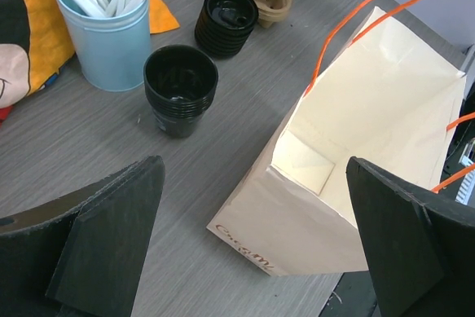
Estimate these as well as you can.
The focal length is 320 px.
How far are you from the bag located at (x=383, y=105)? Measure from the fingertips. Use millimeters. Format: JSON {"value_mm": 279}
